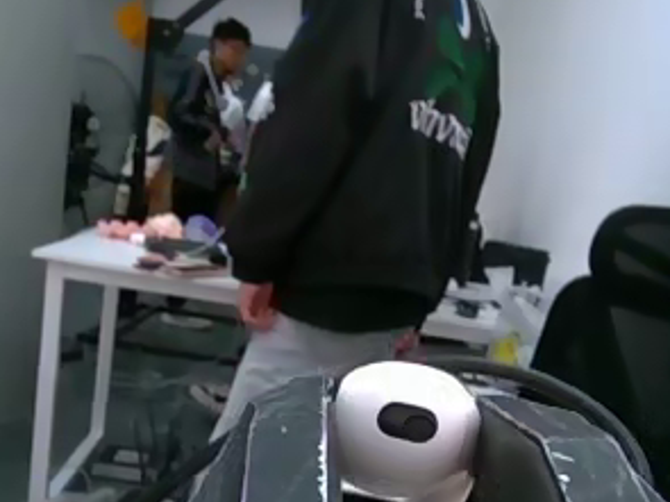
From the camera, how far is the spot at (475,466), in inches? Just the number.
3.9

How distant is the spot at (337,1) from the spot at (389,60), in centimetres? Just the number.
9.5

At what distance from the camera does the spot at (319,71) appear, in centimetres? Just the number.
113.7

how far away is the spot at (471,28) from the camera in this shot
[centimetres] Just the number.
122.0

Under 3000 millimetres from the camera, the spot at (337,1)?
yes

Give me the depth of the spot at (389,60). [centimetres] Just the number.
115.4

